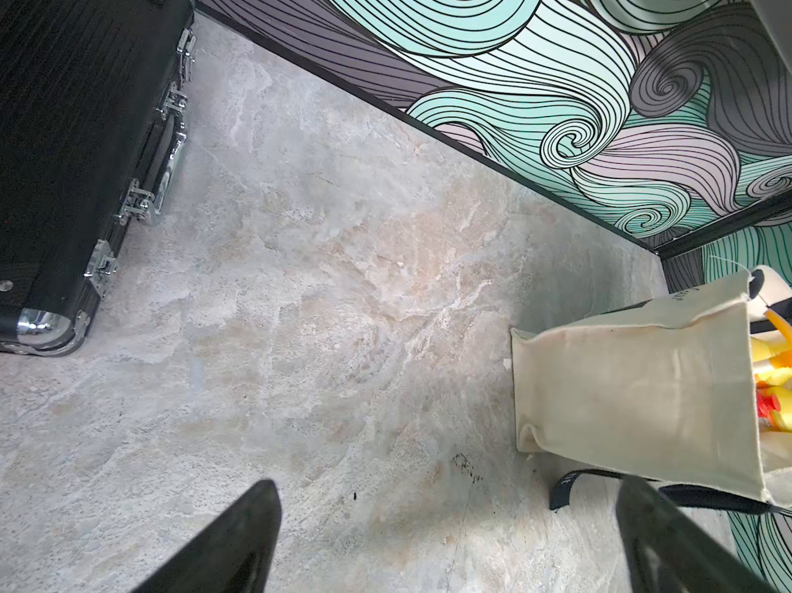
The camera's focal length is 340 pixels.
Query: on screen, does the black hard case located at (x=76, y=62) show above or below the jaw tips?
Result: above
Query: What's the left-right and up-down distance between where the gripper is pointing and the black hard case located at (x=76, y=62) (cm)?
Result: left 25.5 cm and up 11.7 cm
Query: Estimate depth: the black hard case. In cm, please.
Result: 23.5 cm
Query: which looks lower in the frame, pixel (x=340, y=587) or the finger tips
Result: pixel (x=340, y=587)
